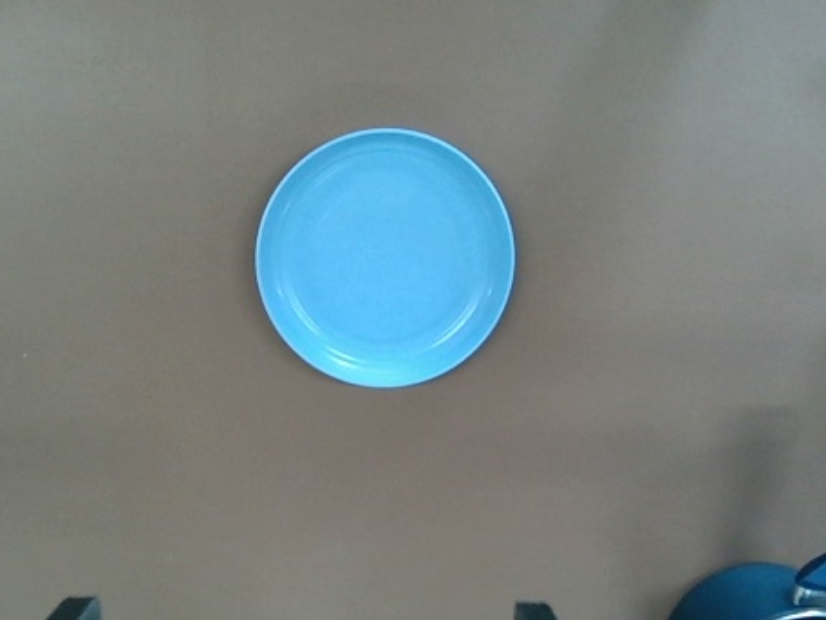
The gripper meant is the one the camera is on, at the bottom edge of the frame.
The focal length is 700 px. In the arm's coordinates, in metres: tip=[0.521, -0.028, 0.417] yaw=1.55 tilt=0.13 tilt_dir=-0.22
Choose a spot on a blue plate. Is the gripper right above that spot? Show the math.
Blue plate: pixel (385, 257)
Going straight down, the gripper lands at: (355, 312)
Error right in the image ≈ 0.024 m
Error up in the image ≈ 0.044 m
Image right, in the arm's axes = (cos(yaw), sin(yaw)) = (cos(1.55), sin(1.55)) = (0.021, 1.000)
Image up, in the arm's axes = (-sin(yaw), cos(yaw)) = (-1.000, 0.021)
Move = error right * image right + error up * image up = 0.024 * (0.021, 1.000) + 0.044 * (-1.000, 0.021) = (-0.043, 0.025) m
New position = tip + move = (0.521, -0.028) + (-0.043, 0.025) = (0.478, -0.003) m
Distance to move = sqrt((-0.043)^2 + 0.025^2) = 0.050 m
Lined up (within 0.02 m)? 0.050 >= 0.02, so no
